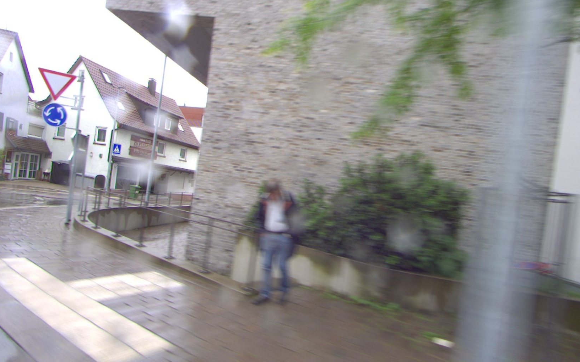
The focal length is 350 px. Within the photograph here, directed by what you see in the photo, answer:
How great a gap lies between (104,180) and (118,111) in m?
5.69

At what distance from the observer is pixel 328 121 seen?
819cm

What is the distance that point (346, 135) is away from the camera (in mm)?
8072

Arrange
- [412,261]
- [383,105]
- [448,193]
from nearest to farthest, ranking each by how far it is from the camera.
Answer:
1. [383,105]
2. [412,261]
3. [448,193]

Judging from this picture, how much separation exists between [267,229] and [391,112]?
2394mm

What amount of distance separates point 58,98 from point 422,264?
9585 mm

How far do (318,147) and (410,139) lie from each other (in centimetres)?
210

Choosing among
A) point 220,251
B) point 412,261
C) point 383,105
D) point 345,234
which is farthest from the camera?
point 220,251

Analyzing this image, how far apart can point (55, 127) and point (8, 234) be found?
336cm

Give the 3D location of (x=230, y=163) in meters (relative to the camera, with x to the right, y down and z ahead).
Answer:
(-1.42, -0.38, 8.60)

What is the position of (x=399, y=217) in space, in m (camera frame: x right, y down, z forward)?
(1.66, 0.53, 5.17)

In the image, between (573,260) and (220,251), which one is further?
(220,251)

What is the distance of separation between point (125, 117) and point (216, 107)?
24.9 meters

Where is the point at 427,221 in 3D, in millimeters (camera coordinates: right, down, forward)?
(2037, 579, 5038)

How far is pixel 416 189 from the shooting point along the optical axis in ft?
19.3

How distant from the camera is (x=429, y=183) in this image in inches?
234

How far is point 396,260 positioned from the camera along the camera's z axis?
15.9 ft

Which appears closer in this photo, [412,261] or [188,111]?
[412,261]

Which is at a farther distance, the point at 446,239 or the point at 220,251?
the point at 220,251

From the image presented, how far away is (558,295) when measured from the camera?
301 cm

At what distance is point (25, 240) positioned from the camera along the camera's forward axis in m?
6.95

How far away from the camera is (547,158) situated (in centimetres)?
135

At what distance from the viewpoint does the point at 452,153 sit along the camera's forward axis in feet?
25.0
